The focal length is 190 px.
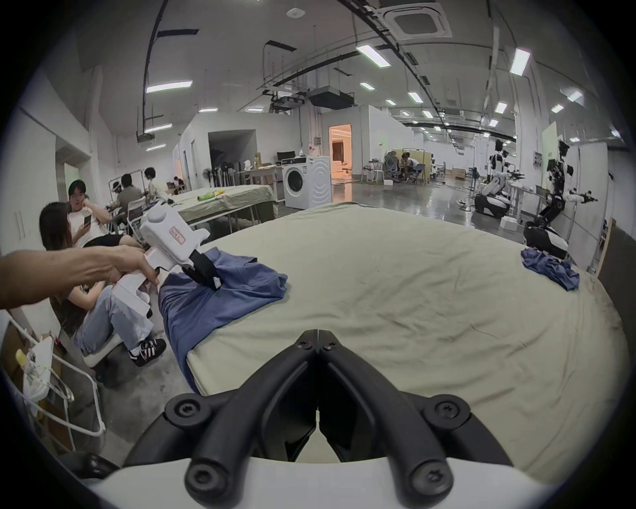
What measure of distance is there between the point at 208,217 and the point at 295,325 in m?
1.341

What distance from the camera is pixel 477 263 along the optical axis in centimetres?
47.6

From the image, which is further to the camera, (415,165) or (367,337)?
(415,165)

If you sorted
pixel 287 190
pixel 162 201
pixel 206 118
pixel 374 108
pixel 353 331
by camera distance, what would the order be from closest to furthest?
1. pixel 353 331
2. pixel 162 201
3. pixel 287 190
4. pixel 206 118
5. pixel 374 108

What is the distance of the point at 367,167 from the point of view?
6374 millimetres

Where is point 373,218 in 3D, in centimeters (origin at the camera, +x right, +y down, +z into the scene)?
(28.1, -18.0, 91.0)

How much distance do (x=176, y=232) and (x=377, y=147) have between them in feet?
25.594

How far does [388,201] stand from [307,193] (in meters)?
1.788

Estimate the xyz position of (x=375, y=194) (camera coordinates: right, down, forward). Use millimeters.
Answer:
(1402, -1479, 4336)

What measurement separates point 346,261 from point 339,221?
396mm

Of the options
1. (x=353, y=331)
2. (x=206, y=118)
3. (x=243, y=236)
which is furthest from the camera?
(x=206, y=118)

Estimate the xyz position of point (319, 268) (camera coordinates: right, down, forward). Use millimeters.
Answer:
(3, 37, 515)

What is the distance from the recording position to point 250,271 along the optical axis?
447mm

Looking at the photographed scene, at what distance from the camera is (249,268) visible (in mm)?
450

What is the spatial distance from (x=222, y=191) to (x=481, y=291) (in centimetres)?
188.1

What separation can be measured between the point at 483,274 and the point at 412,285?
0.268 m

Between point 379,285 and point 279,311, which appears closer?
point 279,311

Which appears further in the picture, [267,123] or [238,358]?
[267,123]

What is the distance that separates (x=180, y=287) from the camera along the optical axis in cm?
41.2

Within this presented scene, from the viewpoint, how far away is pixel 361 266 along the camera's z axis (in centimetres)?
51.1

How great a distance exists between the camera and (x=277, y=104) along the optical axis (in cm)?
577.9

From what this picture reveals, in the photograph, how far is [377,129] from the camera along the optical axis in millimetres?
6069

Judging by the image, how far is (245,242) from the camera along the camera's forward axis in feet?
2.366
